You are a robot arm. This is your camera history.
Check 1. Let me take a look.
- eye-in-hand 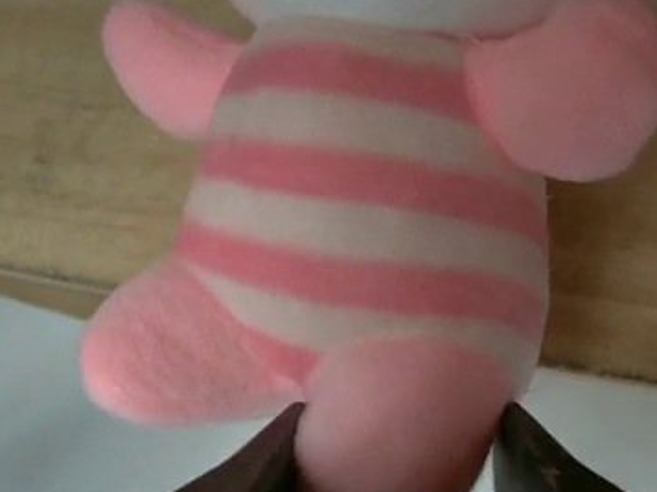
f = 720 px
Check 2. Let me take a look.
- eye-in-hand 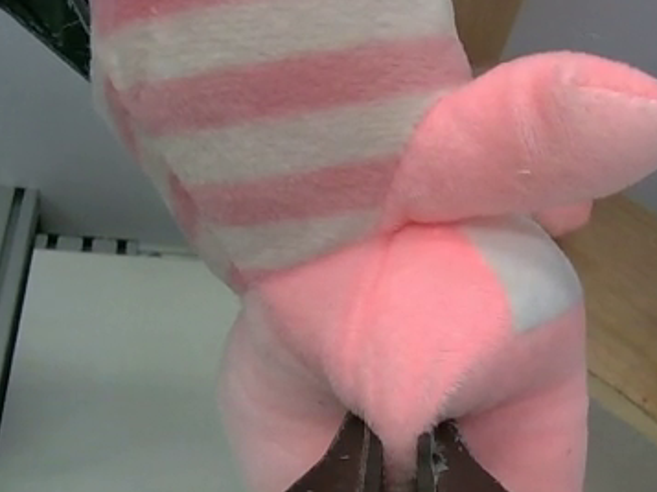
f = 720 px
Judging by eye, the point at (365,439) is 11.5 cm from the camera.
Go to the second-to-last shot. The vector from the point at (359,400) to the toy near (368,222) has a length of 3.1 cm.
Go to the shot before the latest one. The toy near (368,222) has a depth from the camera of 12.6 cm.
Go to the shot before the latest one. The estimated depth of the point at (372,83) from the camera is 13.4 cm.
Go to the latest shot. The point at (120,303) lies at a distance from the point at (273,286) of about 51.9 cm.
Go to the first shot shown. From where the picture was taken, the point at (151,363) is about 13.4 cm away.
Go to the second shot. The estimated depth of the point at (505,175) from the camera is 12.5 cm.
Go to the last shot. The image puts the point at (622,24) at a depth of 67.8 cm.
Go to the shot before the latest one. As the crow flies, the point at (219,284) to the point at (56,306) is 33.2 cm.
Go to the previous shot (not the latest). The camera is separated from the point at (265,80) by 14.2 cm.
